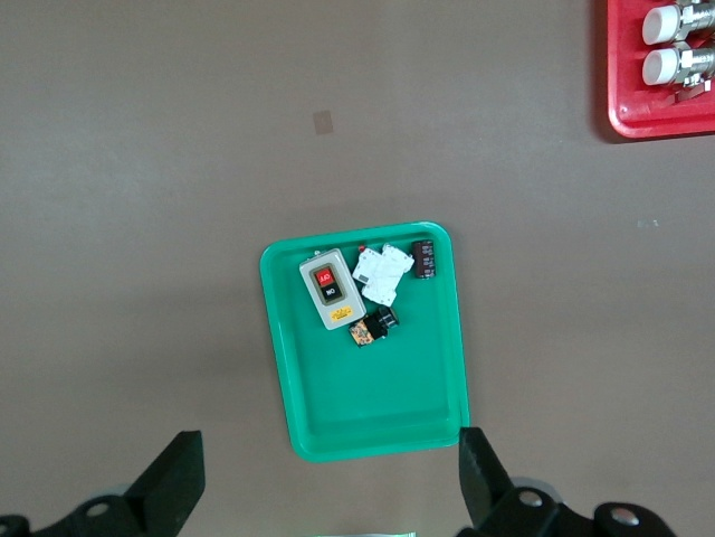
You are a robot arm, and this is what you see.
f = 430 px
In reality, the green tray @ 391,396 is 261 millimeters wide.
Along the camera's viewing axis, the green tray @ 391,396 is 650 millimeters out.
